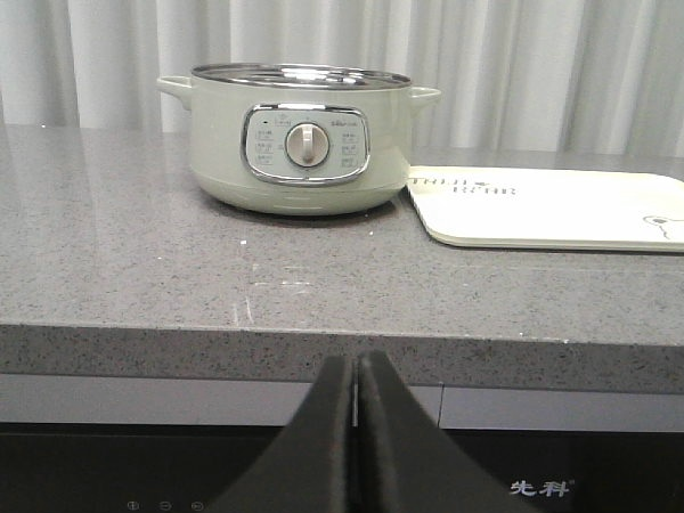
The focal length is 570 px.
Prompt: how far from the electric pot at x=292, y=139 are the gripper tips right now
Response: approx 40.9 cm

